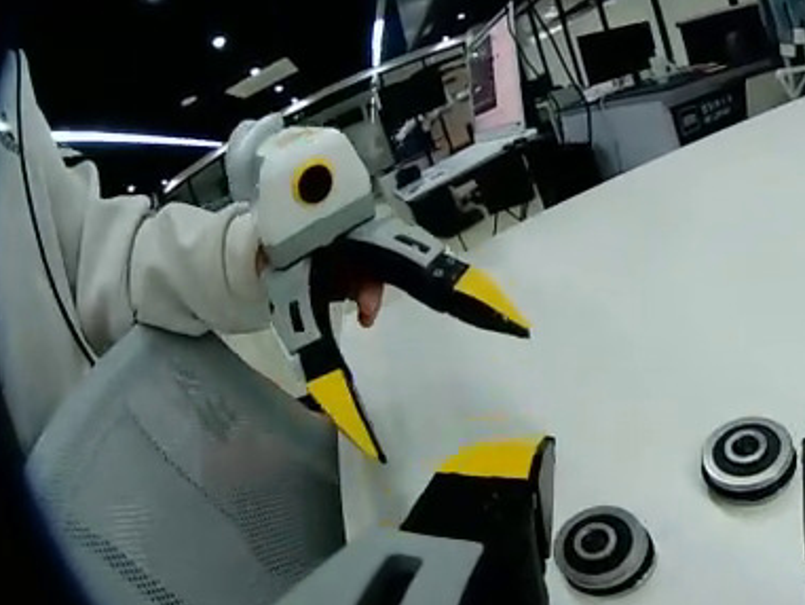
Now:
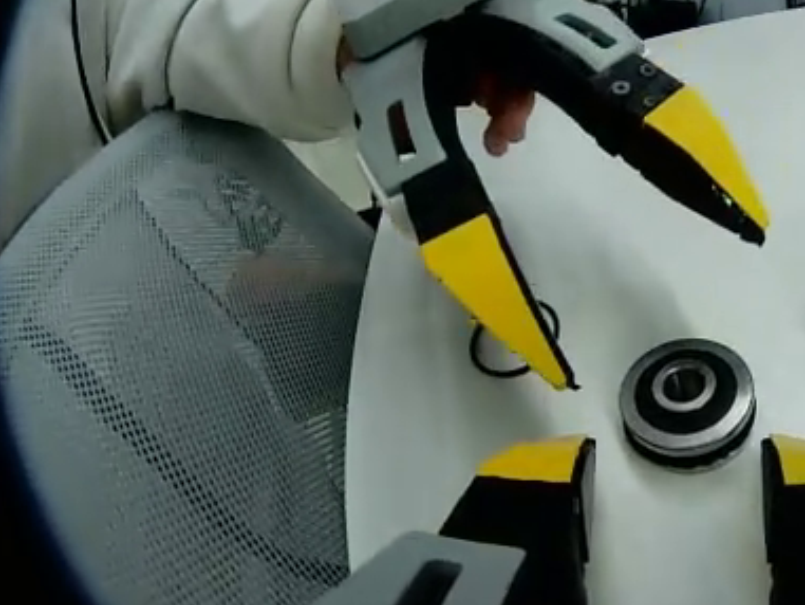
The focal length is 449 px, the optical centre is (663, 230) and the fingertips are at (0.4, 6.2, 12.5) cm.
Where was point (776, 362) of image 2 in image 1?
[665, 508]
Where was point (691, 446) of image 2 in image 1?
[606, 580]
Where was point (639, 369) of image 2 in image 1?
[563, 533]
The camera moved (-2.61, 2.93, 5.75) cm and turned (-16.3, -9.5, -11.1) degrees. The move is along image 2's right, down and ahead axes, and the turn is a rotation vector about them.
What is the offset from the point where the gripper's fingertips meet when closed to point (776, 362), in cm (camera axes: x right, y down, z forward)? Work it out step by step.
In image 1: (665, 508)
Lens distortion: too large to triangulate
Estimated depth ≈ 15.3 cm
Right of the camera ≈ 4.0 cm
Down from the camera ≈ 4.8 cm
From the fingertips = (right, down, depth) - fingertips = (4.0, 4.8, 15.3) - (0.4, 6.2, 12.5) = (3.6, -1.4, 2.8) cm
Between the fingers? no
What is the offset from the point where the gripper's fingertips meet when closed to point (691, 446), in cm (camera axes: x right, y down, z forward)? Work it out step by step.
In image 1: (606, 580)
Lens distortion: too large to triangulate
Estimated depth ≈ 11.4 cm
Right of the camera ≈ 0.8 cm
Down from the camera ≈ 6.0 cm
From the fingertips = (right, down, depth) - fingertips = (0.8, 6.0, 11.4) - (0.4, 6.2, 12.5) = (0.4, -0.2, -1.1) cm
Between the fingers? yes
